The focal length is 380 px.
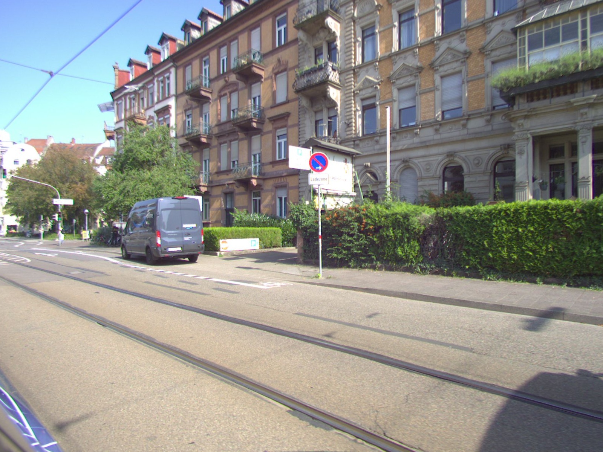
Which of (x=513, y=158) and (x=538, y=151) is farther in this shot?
(x=513, y=158)

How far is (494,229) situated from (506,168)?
10.4 meters

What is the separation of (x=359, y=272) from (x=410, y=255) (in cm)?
171

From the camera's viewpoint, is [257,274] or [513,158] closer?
[257,274]

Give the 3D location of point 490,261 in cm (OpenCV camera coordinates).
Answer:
(489, 89, 954)

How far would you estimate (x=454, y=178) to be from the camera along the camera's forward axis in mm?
16501

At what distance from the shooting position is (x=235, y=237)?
19344 millimetres

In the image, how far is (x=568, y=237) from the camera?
8379 millimetres

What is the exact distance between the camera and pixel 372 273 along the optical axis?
11573mm

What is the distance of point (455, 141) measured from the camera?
16116mm

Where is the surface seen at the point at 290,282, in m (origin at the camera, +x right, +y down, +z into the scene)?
(-0.30, 1.58, 10.77)

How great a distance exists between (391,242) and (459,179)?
6861 mm

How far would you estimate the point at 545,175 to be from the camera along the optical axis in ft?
44.9

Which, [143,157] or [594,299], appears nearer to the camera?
[594,299]

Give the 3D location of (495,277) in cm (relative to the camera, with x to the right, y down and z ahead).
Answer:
(495, 127, 939)

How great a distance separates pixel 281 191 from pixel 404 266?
14062mm

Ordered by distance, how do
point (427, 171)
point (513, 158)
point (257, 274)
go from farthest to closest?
point (427, 171) → point (513, 158) → point (257, 274)

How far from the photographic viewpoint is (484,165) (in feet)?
50.2

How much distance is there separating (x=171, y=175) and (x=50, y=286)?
55.2 feet

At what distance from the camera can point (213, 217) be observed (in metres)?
28.9

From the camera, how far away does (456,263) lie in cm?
1026

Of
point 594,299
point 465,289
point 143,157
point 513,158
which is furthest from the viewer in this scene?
point 143,157

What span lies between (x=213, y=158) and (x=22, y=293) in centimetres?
2103
